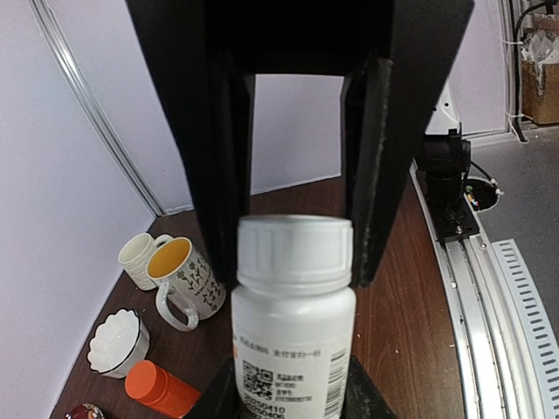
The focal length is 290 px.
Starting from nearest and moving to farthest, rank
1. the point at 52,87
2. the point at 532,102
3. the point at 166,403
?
the point at 166,403
the point at 532,102
the point at 52,87

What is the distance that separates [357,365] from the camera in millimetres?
78

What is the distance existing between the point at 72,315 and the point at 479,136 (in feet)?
3.34

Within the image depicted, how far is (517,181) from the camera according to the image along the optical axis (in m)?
0.43

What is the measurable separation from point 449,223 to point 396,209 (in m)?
0.42

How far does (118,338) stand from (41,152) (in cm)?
46.5

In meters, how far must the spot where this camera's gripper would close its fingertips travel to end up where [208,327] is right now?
0.40

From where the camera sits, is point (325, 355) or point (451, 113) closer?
point (325, 355)

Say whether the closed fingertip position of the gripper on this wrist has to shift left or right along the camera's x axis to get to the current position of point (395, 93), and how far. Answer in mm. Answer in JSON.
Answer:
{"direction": "right", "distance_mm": 21}

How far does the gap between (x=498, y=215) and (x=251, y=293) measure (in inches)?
19.13

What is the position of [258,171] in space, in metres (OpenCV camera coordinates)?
(-0.072, -0.120, 0.740)

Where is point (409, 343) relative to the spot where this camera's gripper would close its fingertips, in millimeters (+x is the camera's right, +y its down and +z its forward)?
(147, 99, 222)

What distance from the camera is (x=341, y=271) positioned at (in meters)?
0.06

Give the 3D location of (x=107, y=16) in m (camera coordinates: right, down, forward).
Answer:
(-0.434, -0.490, 0.502)

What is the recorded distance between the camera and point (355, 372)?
0.07 metres

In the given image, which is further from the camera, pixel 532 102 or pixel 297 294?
pixel 532 102

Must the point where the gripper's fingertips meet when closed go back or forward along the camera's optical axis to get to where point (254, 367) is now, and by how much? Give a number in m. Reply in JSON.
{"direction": "back", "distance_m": 0.031}

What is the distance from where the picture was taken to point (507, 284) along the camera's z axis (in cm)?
30.9

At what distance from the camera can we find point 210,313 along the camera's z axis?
0.45m

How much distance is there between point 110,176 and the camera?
28.28 inches

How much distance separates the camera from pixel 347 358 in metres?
0.07

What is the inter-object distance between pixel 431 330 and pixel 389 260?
0.13m

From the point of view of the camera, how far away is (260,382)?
0.201ft

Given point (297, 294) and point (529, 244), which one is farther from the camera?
point (529, 244)

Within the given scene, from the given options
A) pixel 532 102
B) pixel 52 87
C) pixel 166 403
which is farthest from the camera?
pixel 52 87

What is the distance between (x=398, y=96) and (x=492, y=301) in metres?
0.37

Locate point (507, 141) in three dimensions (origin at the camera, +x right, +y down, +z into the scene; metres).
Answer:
(0.496, -0.172, 0.518)
